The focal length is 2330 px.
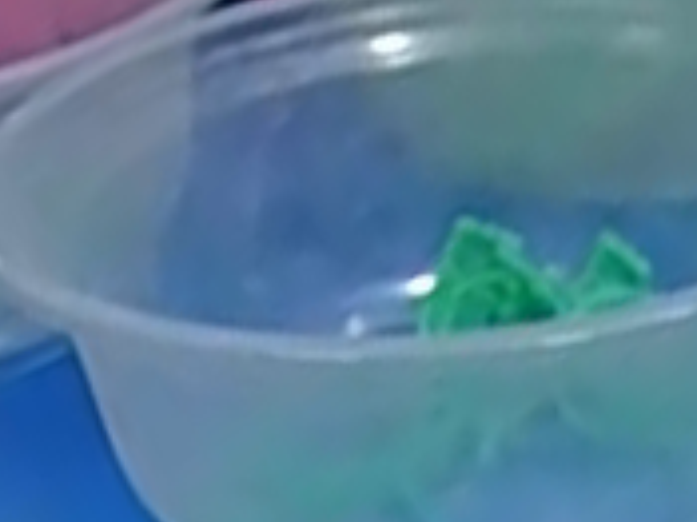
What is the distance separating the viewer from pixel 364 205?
1.275 ft

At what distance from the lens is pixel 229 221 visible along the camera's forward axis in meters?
0.382

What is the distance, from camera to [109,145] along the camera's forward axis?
1.172 feet

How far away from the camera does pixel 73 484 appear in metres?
0.383

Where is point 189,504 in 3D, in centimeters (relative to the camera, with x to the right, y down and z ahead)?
(-2.2, 3.4, 32.7)

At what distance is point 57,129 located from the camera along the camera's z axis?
1.140 feet

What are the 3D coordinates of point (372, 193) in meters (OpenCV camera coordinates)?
(0.004, -0.011, 0.390)

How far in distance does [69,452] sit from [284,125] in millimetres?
65

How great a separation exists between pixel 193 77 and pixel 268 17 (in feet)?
0.062

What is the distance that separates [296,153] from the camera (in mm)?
384

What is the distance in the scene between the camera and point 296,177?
0.386 m

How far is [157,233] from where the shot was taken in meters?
0.373

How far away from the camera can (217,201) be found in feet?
1.241

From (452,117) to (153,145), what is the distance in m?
0.054

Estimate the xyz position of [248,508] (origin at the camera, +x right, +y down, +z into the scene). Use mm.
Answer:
(-14, 35, 327)
